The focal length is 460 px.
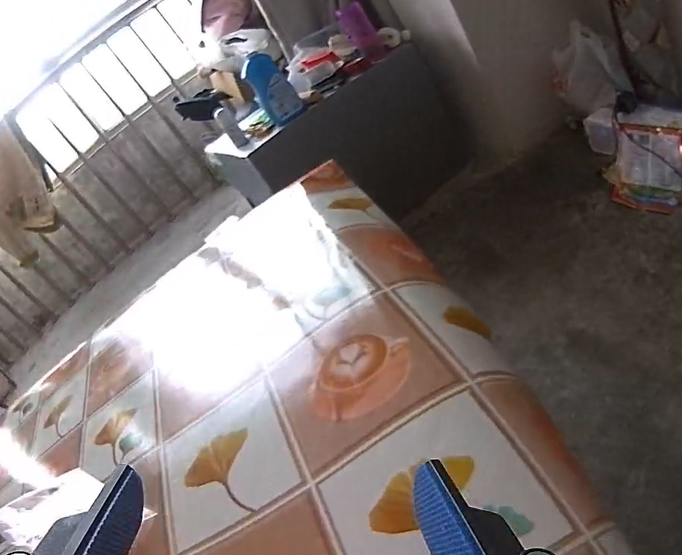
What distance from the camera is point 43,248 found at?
2.123m

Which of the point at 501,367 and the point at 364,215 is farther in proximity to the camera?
the point at 364,215

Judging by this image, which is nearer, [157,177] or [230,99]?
[230,99]

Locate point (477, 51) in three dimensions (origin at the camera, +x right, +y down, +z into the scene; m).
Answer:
(0.368, -0.604, 1.075)

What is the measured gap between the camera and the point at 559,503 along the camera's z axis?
0.514ft

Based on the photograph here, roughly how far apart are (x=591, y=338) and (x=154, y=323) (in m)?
0.705

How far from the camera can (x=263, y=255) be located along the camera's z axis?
41.5cm

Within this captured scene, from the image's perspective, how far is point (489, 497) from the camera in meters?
0.167

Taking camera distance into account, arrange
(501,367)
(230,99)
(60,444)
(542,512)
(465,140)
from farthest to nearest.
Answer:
1. (230,99)
2. (465,140)
3. (60,444)
4. (501,367)
5. (542,512)

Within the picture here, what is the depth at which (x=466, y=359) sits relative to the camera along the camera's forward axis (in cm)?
23.7

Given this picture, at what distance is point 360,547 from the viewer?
17.4 centimetres

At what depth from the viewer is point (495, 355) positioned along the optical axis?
24.5 cm

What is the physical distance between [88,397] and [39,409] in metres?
0.118

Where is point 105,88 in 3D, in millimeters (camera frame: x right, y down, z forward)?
(-1135, -1012, 1973)

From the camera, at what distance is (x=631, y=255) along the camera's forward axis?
81.1cm

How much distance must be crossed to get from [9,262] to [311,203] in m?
2.394

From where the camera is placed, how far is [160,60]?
6.662ft

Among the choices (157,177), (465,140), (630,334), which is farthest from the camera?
(157,177)

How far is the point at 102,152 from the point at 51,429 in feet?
6.921

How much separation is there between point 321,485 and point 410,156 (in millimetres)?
1117

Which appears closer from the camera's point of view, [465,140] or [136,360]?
[136,360]

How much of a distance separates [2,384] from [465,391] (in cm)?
247.4

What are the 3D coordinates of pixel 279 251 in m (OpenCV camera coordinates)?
(-0.054, -0.024, 0.406)
